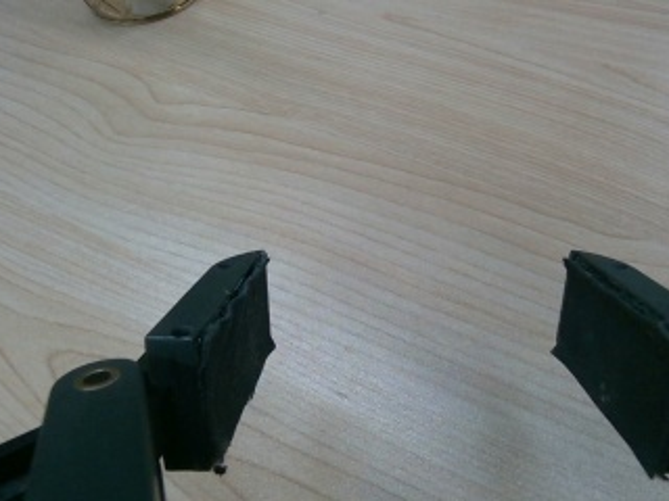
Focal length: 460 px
Which has the larger depth value, the spot at pixel <398, 243> or the spot at pixel <262, 172>?
[A] the spot at pixel <262, 172>
[B] the spot at pixel <398, 243>
Answer:
[A]
From the camera's point of view, is the spot at pixel <358, 393> or the spot at pixel <605, 80> farther away?
[A] the spot at pixel <358, 393>
[B] the spot at pixel <605, 80>
Answer:
[B]
what depth is the spot at pixel <515, 191> at
[A] 7 inches
[B] 15 inches
Answer:
[A]
